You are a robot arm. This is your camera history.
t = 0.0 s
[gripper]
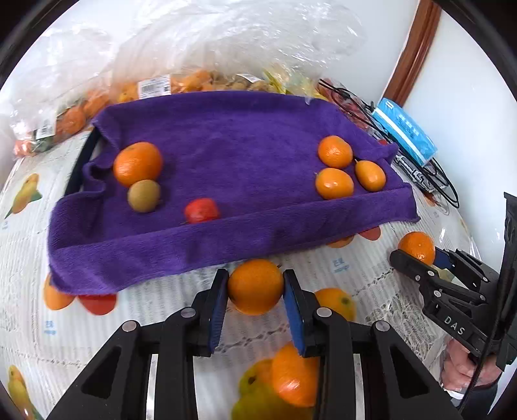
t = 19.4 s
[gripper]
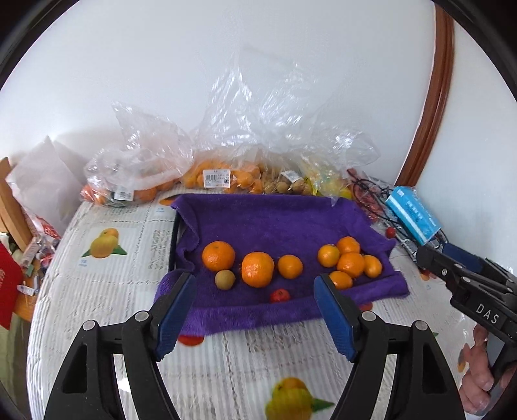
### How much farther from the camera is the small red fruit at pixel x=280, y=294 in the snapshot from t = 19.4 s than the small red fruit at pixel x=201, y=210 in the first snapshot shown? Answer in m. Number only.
0.100

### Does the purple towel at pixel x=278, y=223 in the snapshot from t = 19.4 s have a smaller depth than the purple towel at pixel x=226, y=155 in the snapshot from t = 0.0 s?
no

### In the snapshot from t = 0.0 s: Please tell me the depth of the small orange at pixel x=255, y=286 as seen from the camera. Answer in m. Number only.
0.100

